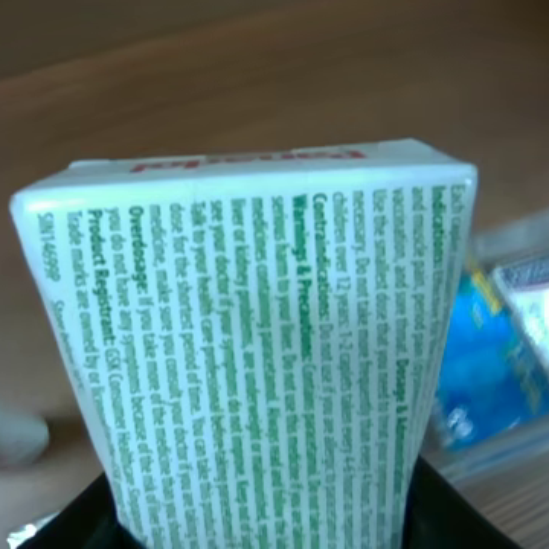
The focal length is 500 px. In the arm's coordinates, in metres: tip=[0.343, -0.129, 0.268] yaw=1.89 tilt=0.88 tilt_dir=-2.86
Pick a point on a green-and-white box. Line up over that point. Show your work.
Green-and-white box: pixel (247, 273)
Spot straight below the gripper: (271, 450)
Offset right in the picture ≈ -0.005 m
Offset up in the picture ≈ 0.014 m
Picture right, in the arm's axes = (cos(yaw), sin(yaw)) = (cos(1.89), sin(1.89)) = (-0.314, 0.949)
Picture up, in the arm's axes = (-sin(yaw), cos(yaw)) = (-0.949, -0.314)
Move = offset right * picture right + offset up * picture up = -0.005 * (-0.314, 0.949) + 0.014 * (-0.949, -0.314) = (-0.012, -0.009) m
New position = tip + move = (0.343, -0.129) + (-0.012, -0.009) = (0.331, -0.138) m
Length of the move = sqrt((-0.012)^2 + (-0.009)^2) = 0.015 m
Lined up already (within 0.02 m)? 0.015 < 0.02, so yes
